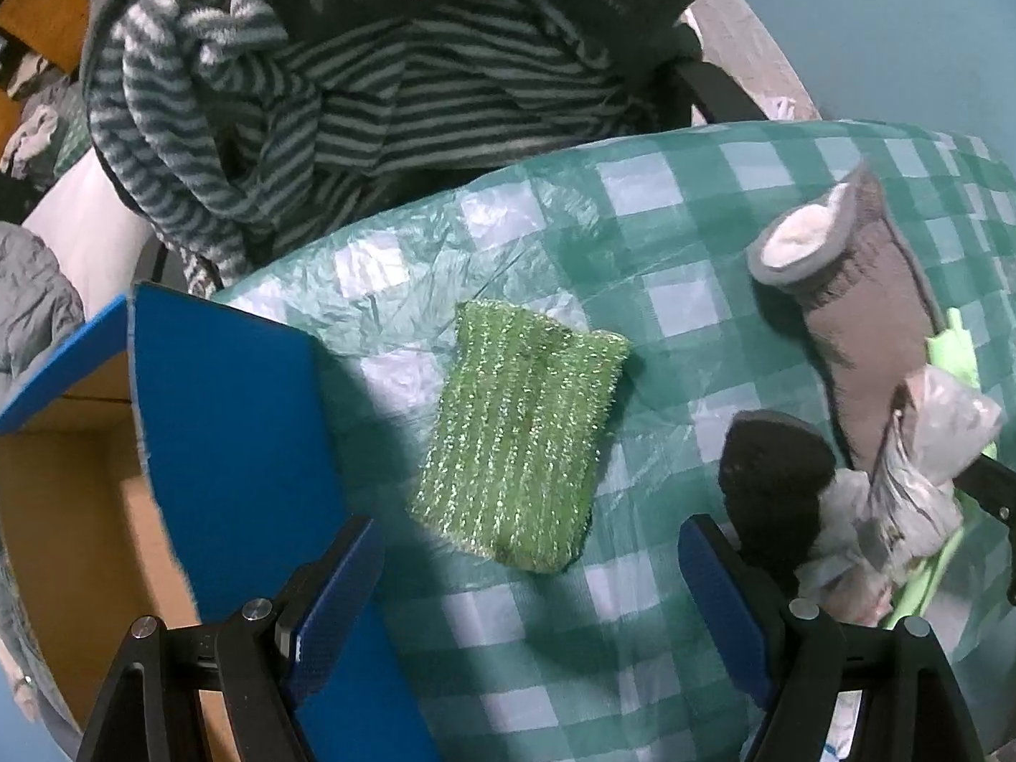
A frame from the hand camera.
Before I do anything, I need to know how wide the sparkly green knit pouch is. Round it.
Approximately 7 centimetres.
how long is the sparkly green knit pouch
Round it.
Approximately 11 centimetres.
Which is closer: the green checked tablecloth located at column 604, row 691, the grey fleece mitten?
The grey fleece mitten.
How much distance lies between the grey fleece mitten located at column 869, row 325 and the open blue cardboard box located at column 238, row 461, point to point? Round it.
Approximately 24 centimetres.
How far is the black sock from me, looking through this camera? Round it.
Approximately 15 centimetres.
